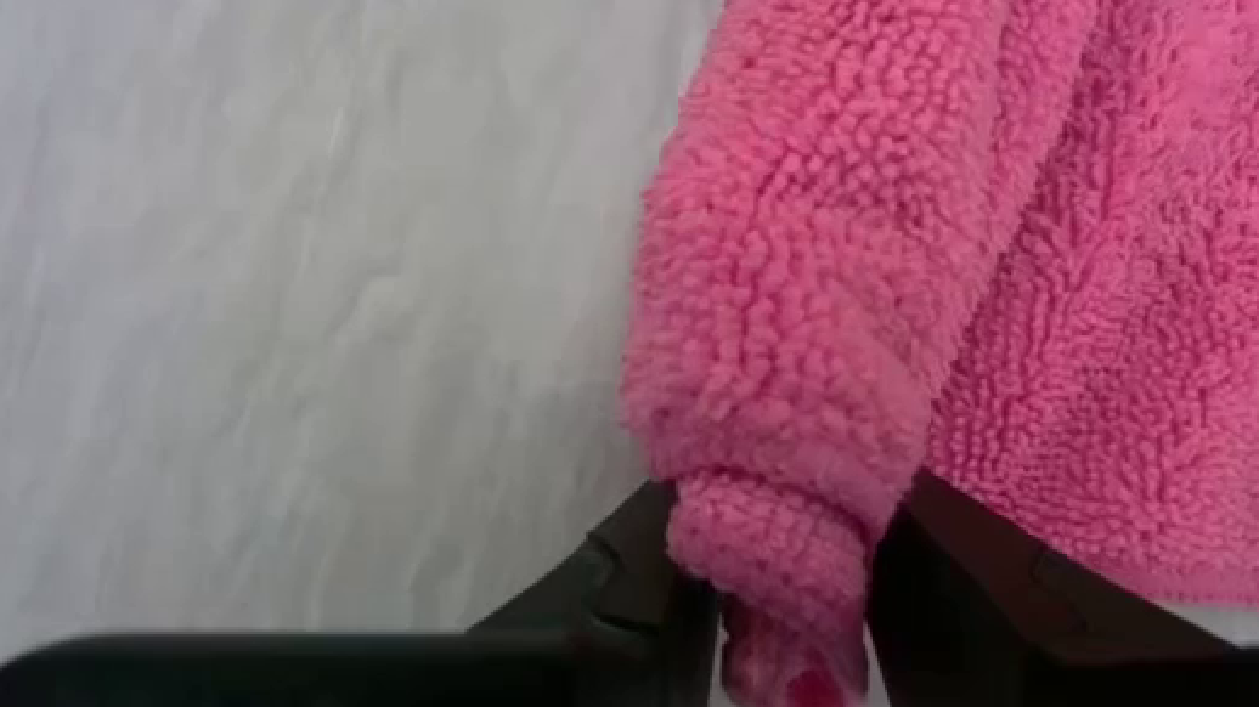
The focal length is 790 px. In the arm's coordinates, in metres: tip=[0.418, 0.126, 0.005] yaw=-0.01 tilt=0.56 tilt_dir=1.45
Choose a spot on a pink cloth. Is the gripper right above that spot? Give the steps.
Pink cloth: pixel (1065, 258)
Where the gripper would land: (799, 466)
Offset right in the image ≈ 0.039 m
Offset up in the image ≈ 0.030 m
Image right, in the arm's axes = (cos(yaw), sin(yaw)) = (cos(-0.01), sin(-0.01)) = (1.000, -0.010)
Image up, in the arm's axes = (-sin(yaw), cos(yaw)) = (0.010, 1.000)
Move = offset right × image right + offset up × image up = 0.039 × (1.000, -0.010) + 0.030 × (0.010, 1.000) = (0.039, 0.030) m
Goal = tip + move = (0.418, 0.126) + (0.039, 0.030) = (0.457, 0.156) m
Distance to move = √(0.039² + 0.030²) = 0.049 m
Lined up (within 0.02 m)? 0.049 ≥ 0.02, so no
